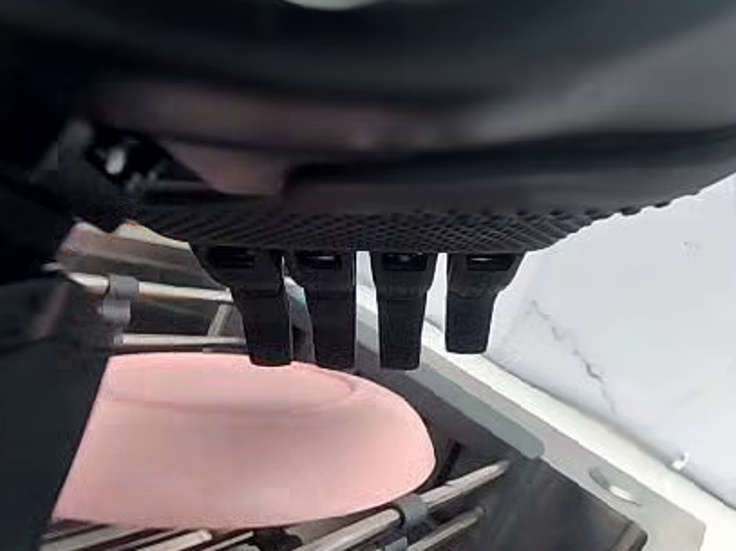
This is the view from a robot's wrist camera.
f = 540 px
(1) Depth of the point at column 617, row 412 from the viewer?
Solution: Somewhere near 0.397 meters.
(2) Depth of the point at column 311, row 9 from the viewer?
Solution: Somewhere near 0.049 meters.
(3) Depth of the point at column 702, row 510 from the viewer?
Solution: Somewhere near 0.346 meters.
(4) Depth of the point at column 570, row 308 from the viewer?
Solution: Somewhere near 0.425 meters.
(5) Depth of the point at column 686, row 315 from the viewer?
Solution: Somewhere near 0.372 meters.
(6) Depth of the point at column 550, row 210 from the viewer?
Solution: Somewhere near 0.072 meters.
